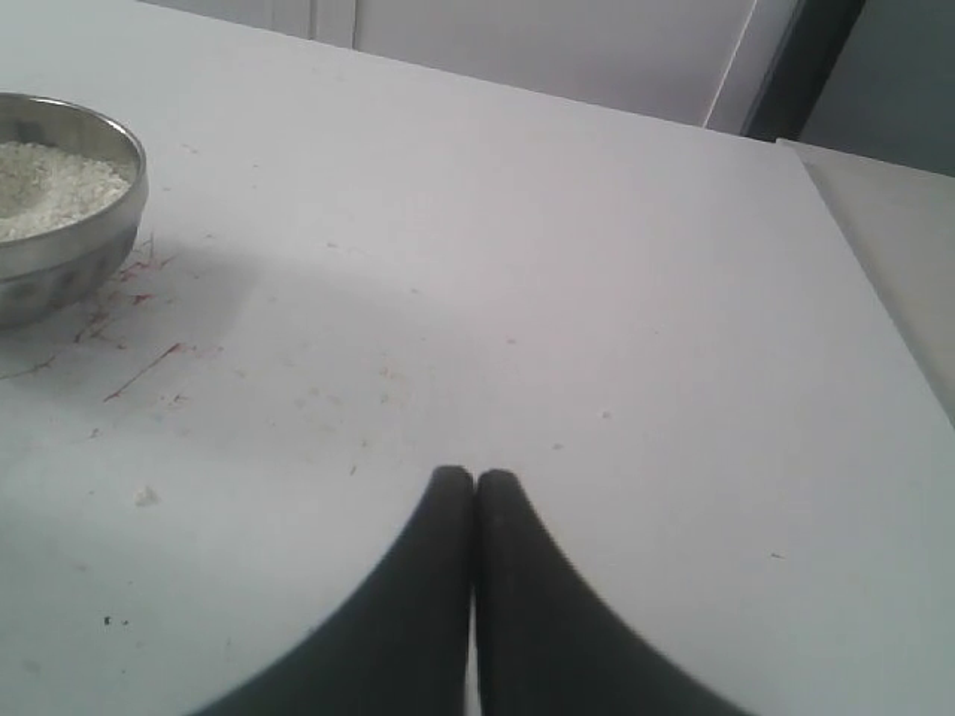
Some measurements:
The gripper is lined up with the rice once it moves 8 in to the left and 0 in up.
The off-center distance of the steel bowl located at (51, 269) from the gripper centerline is 7 in to the left.
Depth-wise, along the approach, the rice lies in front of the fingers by 10 in.
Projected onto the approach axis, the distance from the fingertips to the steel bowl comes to 8 in.
